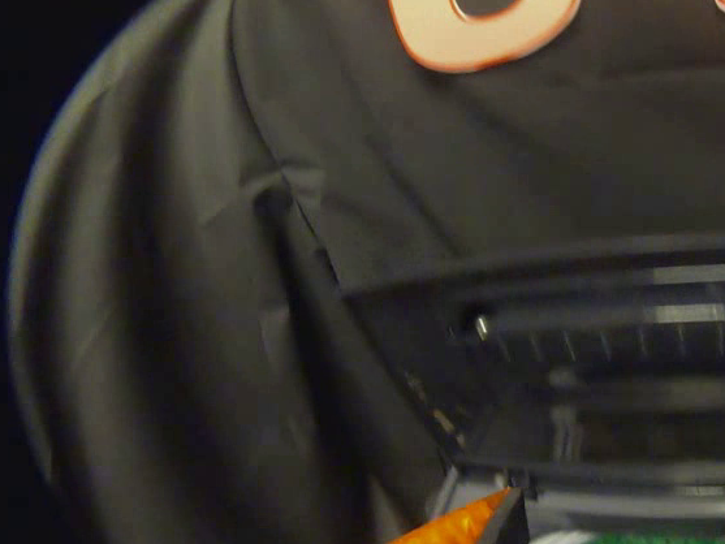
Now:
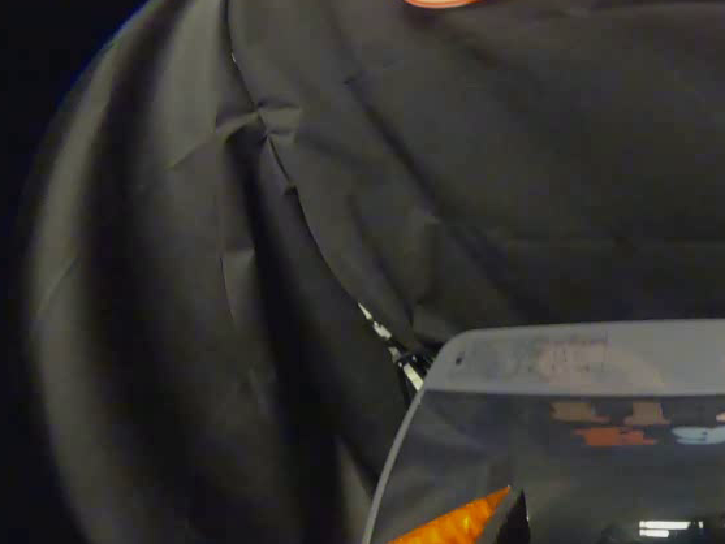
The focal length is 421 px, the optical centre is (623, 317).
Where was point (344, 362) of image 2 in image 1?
[378, 407]
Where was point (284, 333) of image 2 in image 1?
[321, 383]
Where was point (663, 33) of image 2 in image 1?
[672, 102]
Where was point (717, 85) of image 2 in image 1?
out of view
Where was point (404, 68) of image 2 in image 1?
[421, 132]
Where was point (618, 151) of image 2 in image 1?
[634, 221]
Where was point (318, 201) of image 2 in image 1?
[348, 260]
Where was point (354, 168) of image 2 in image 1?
[381, 228]
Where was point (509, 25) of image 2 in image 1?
[521, 93]
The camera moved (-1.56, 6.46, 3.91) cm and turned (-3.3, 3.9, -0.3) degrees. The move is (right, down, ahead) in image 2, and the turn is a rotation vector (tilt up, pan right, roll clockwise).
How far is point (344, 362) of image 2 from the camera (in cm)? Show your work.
Match in image 1: (378, 407)
Lens distortion: too large to triangulate
Depth ≈ 62.0 cm
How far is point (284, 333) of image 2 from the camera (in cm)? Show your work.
Match in image 1: (321, 383)
Lens distortion: too large to triangulate
Depth ≈ 49.9 cm
